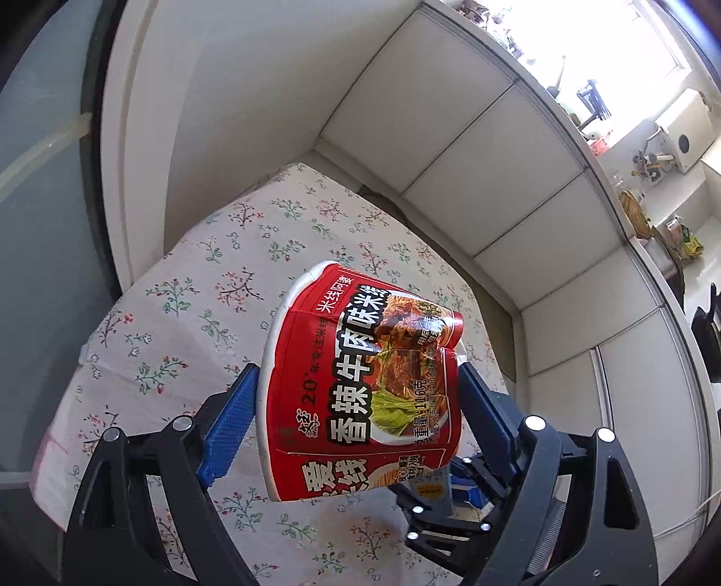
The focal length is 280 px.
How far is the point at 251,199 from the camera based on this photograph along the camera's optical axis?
1.168 feet

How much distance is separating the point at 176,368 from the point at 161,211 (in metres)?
0.157

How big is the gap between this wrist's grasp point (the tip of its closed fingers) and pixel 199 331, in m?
0.190

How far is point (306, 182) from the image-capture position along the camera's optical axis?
17.71 inches

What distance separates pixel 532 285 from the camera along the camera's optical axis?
3.595 feet

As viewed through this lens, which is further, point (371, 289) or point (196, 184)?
point (196, 184)

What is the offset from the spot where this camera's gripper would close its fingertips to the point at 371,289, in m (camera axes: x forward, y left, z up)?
(0.000, -0.006, 0.037)

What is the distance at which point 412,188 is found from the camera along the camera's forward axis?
3.265 ft

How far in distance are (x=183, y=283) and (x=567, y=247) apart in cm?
125.5

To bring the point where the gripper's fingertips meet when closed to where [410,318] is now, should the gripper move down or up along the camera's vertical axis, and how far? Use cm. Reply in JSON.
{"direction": "up", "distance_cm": 2.4}

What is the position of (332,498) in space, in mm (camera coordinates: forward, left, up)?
(229, 28, -210)

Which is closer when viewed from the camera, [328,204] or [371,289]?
[371,289]

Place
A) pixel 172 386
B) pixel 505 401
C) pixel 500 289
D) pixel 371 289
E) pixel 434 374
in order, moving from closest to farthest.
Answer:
1. pixel 505 401
2. pixel 434 374
3. pixel 371 289
4. pixel 172 386
5. pixel 500 289

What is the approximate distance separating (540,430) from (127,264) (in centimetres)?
32.6

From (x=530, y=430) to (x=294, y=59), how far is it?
616 mm

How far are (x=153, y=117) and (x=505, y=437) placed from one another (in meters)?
0.258

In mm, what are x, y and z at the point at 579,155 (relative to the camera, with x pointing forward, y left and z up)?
(662, -778, 495)

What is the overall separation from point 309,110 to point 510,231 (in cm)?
85.2

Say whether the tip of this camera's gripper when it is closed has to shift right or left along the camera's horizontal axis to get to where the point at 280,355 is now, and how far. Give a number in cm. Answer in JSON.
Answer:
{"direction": "left", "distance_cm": 3.0}

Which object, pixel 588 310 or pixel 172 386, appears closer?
pixel 172 386

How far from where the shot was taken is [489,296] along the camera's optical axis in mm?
1222

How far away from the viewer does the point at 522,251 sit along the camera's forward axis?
3.316 ft

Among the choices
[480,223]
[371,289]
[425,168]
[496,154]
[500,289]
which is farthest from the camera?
[500,289]

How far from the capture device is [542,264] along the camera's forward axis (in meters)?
1.010

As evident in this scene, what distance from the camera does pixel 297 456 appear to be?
0.091 meters

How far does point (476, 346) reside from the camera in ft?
1.646

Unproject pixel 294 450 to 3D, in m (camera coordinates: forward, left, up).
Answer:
(0.091, 0.025, -0.059)
